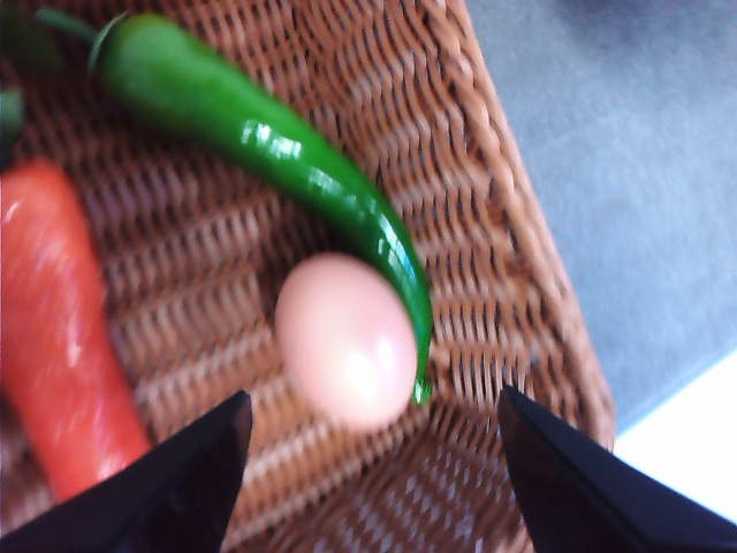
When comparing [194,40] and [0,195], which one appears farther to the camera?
[194,40]

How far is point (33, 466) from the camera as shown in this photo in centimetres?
16.7

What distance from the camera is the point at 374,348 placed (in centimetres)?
16.7

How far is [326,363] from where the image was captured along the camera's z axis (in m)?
0.165

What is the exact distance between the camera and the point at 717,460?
0.294 m

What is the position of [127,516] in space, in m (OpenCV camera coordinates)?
(-0.036, 0.034, 0.074)

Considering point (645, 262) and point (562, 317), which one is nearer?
point (562, 317)

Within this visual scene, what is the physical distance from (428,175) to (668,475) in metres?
0.218

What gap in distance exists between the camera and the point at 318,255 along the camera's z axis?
0.657 feet

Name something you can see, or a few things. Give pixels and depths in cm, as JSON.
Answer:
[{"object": "red vegetable", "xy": [58, 334], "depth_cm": 14.6}, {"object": "long green chili", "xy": [289, 161], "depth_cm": 16.6}, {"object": "pinkish egg", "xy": [347, 339], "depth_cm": 16.5}, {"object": "brown wicker basket", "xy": [507, 265], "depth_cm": 18.3}]

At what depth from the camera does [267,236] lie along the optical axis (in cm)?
19.4

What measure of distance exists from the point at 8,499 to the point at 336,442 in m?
0.109

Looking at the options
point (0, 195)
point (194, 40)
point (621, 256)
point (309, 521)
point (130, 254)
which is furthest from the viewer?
point (621, 256)

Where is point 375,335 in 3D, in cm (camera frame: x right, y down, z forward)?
(-0.2, 1.9, 16.8)

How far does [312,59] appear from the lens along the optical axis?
7.87 inches

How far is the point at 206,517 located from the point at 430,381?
0.129 meters

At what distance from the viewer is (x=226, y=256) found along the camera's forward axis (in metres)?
0.190

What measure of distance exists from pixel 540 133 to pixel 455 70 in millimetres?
99
